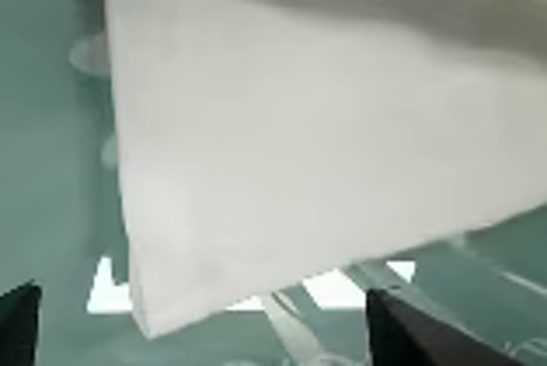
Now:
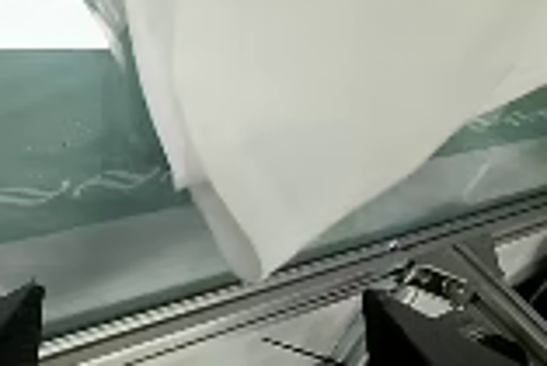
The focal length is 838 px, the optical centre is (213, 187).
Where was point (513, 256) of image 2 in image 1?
out of view
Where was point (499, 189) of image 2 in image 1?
out of view
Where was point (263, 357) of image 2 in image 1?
out of view
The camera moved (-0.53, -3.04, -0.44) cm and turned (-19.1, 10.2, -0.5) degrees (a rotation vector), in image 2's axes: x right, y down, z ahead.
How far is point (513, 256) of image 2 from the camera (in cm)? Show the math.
Match in image 1: out of view, so can't triangulate
Depth ≈ 59.6 cm
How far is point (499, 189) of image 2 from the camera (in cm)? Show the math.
Match in image 1: out of view, so can't triangulate
Depth ≈ 50.1 cm
